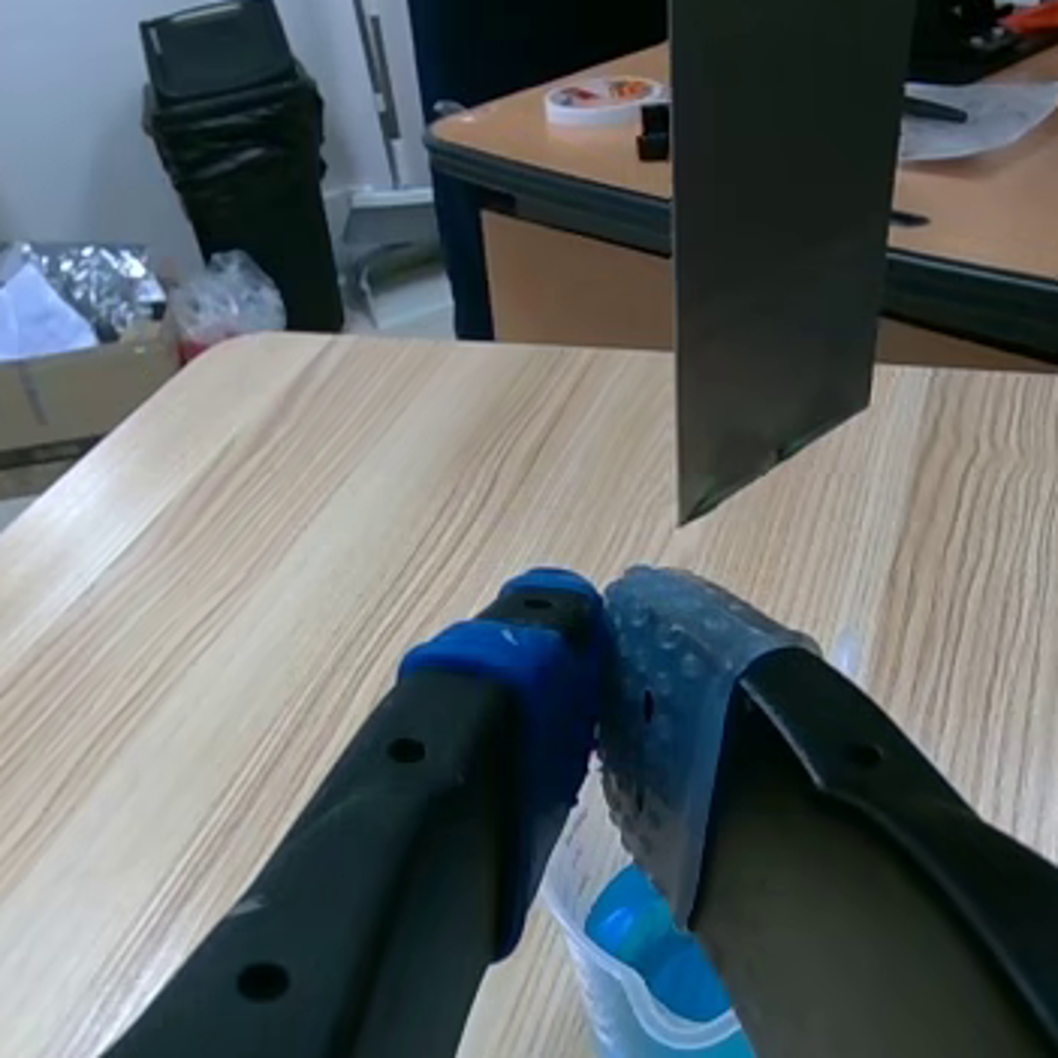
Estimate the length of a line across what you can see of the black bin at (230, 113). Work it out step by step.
Physical size ≈ 27.7 cm
Edges: (169, 177), (322, 161)
Size in the image = √((322 − 169)² + (177 − 161)²) = 154 px
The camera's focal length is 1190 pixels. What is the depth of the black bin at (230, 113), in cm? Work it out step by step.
Depth = focal length × physical size / size in the image = 1190 × 27.7 / 154 = 214.0 cm
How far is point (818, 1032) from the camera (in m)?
0.092
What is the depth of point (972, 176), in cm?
69.1
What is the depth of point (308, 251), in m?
2.261
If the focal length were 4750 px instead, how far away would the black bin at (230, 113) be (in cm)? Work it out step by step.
Depth = focal length × physical size / size in the image = 4750 × 27.7 / 154 = 854.4 cm
